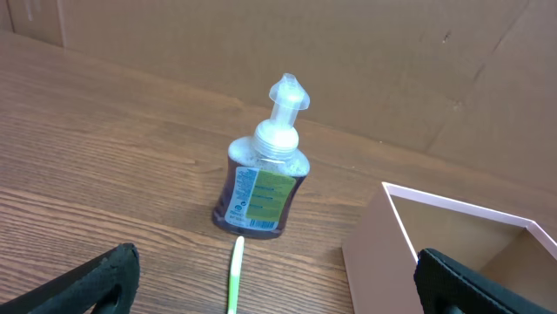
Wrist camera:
The side of the gripper that the green toothbrush at 238,247 is on is the left.
The bottle at 267,161 sits 16 centimetres from the gripper's fingertips.
